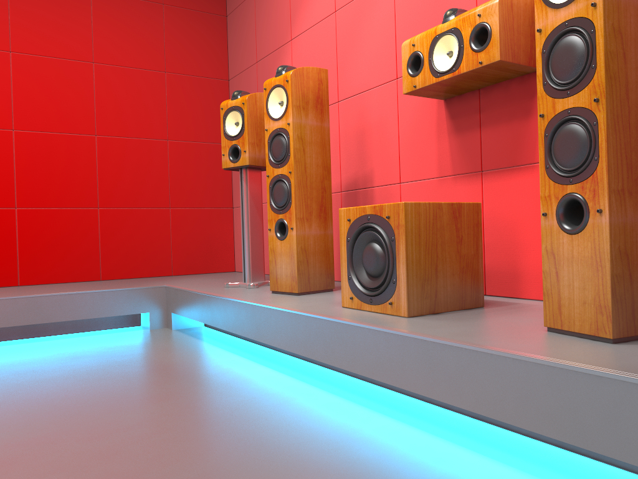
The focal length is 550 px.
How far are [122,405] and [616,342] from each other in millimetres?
1408

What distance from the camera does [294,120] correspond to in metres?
2.45

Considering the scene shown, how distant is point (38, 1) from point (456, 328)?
11.7 ft

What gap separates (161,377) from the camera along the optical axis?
6.84 ft

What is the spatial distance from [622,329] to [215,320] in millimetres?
1794

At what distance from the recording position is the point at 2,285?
11.5ft

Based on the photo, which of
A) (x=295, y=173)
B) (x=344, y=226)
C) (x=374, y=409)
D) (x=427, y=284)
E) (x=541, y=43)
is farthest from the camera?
(x=295, y=173)

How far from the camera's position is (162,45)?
406 centimetres

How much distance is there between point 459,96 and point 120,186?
100 inches

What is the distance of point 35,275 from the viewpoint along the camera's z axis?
11.8 ft

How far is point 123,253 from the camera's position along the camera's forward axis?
3.89m

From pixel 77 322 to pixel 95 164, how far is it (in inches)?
46.5

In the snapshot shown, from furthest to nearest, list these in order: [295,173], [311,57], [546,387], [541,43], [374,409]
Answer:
[311,57] > [295,173] > [374,409] > [541,43] > [546,387]

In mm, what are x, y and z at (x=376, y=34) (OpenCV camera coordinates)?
(288, -1024, 2765)

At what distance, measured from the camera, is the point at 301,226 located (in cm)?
247

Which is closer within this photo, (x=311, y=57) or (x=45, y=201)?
(x=311, y=57)

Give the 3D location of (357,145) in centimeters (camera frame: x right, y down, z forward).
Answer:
(21, -50, 293)

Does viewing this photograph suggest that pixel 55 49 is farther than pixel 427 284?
Yes

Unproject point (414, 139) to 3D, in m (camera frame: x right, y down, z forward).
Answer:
(0.44, -0.46, 2.56)

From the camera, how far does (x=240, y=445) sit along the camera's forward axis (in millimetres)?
1374

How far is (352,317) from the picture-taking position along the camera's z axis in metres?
1.77

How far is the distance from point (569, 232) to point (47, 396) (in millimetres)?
1705
